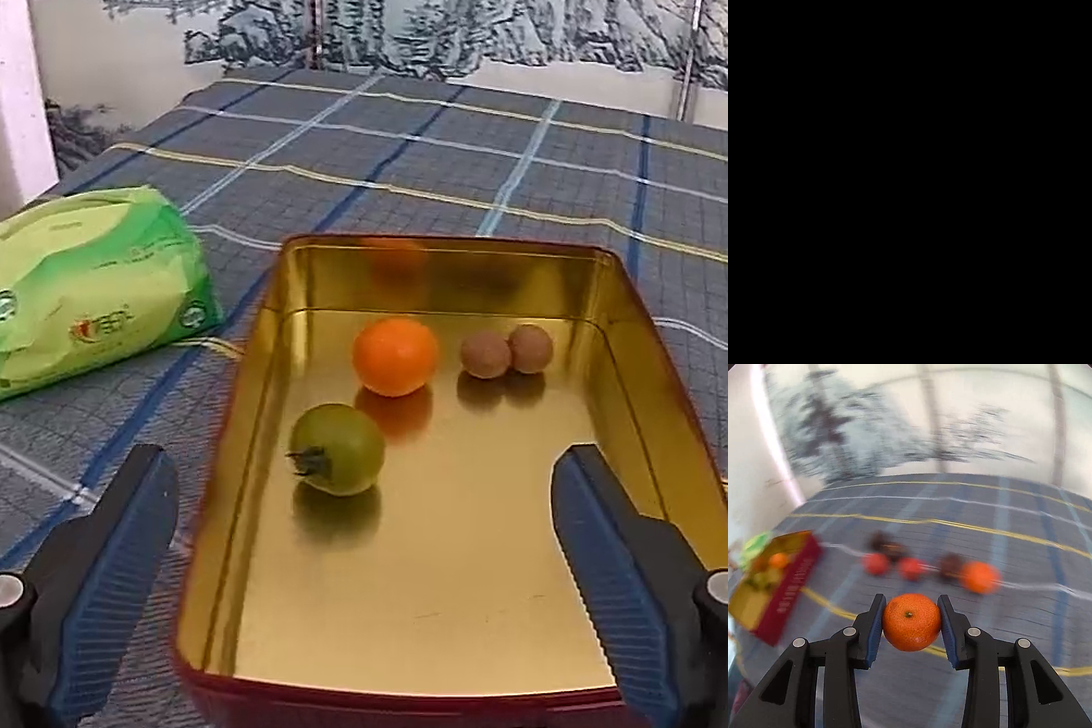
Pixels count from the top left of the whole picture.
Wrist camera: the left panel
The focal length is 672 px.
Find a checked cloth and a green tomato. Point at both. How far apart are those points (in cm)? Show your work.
Checked cloth: pixel (479, 151), depth ≈ 57.4 cm
Green tomato: pixel (338, 448), depth ≈ 24.9 cm
Difference in the image plane ≈ 20.8 cm
Depth difference = 57.4 - 24.9 = 32.5 cm
Straight-line distance = √(difference in the image plane² + depth difference²) = √(20.8² + 32.5²) = 38.6 cm
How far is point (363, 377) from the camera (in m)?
0.304
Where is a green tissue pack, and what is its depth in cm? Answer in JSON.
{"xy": [79, 307], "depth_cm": 30.1}
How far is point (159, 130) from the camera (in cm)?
61.4
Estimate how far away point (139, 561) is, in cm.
9.0
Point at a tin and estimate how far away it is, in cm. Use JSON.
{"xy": [428, 723], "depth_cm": 15.4}
